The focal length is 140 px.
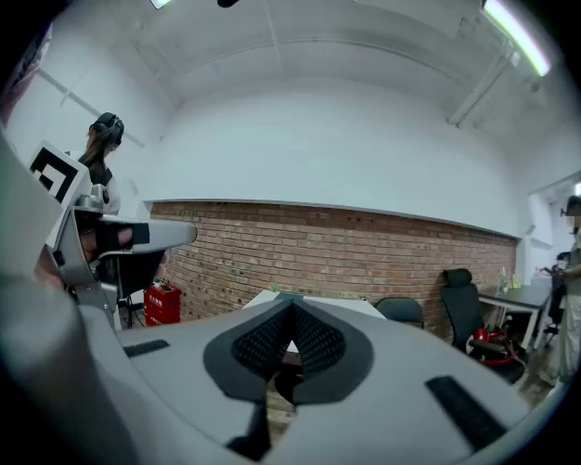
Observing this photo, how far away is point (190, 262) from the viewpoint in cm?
115.4

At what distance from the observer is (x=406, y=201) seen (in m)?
0.835

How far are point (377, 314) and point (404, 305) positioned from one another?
349 millimetres

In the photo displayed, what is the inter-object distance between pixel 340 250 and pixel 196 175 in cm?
140.7

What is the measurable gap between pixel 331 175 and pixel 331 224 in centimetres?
35.5

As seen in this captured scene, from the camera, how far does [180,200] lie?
113.8 centimetres

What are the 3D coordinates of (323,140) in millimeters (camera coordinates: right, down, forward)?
(261, -731, 975)

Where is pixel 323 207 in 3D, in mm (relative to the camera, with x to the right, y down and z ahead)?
(235, -179, 971)

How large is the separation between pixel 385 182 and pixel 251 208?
107.2cm

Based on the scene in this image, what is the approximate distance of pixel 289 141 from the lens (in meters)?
1.011

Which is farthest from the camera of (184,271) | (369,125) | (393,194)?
(184,271)

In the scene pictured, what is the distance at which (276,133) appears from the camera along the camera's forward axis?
1.039 metres

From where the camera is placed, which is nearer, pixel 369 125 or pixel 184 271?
pixel 369 125

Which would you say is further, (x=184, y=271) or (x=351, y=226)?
(x=184, y=271)

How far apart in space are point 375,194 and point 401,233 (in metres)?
0.402

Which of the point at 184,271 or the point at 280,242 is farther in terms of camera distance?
the point at 184,271

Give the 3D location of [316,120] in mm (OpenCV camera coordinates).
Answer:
(220, -978, 1009)

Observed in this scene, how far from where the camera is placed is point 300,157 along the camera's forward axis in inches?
38.61

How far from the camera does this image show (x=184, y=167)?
3.764 ft

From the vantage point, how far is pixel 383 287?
0.910m

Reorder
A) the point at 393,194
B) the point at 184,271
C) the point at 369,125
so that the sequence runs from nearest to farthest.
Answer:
the point at 393,194
the point at 369,125
the point at 184,271

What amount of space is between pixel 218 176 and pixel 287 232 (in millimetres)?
748

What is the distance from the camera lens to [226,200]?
1.049 metres
